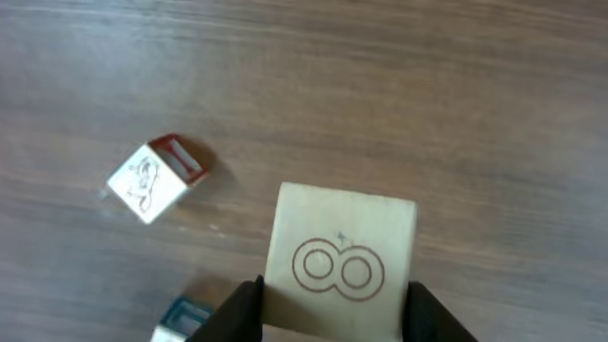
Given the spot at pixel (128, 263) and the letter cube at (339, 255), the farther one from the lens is the spot at pixel (128, 263).
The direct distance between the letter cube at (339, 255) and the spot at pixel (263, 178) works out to 0.143 meters.
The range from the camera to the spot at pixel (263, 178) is 0.232 meters.
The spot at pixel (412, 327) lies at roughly 0.083 meters from the camera.
